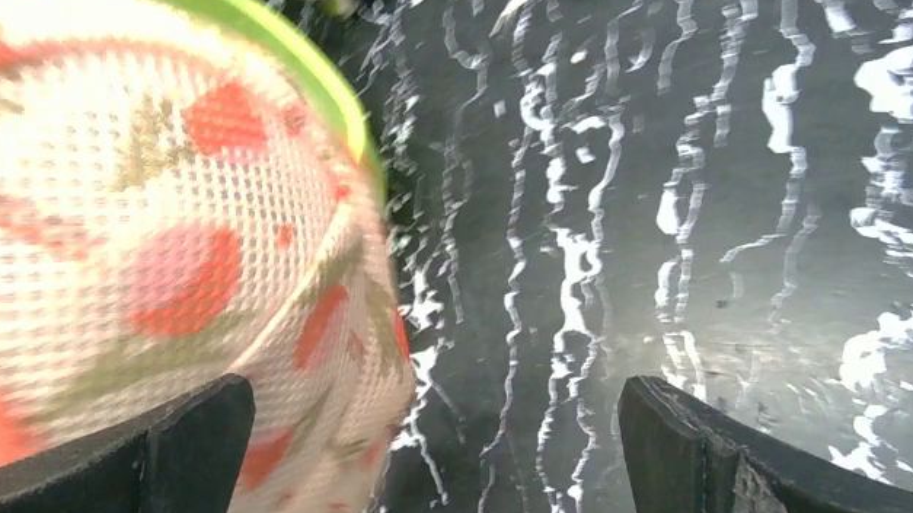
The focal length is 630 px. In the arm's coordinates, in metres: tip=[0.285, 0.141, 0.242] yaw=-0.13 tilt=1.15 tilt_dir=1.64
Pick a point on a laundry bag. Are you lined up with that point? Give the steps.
Laundry bag: at (118, 235)
Where the gripper would land, going straight down: (608, 431)
Offset right in the picture ≈ -0.047 m
Offset up in the picture ≈ 0.028 m
Picture right, in the arm's axes = (cos(yaw), sin(yaw)) = (cos(-0.13), sin(-0.13)) = (0.992, -0.130)
Picture up, in the arm's axes = (-sin(yaw), cos(yaw)) = (0.130, 0.992)
Move = offset right × picture right + offset up × picture up = -0.047 × (0.992, -0.130) + 0.028 × (0.130, 0.992) = (-0.043, 0.034) m
Goal = tip + move = (0.285, 0.141) + (-0.043, 0.034) = (0.242, 0.175) m
Length of the move = √((-0.043)² + 0.034²) = 0.055 m
Lined up (within 0.02 m)? 0.055 ≥ 0.02, so no
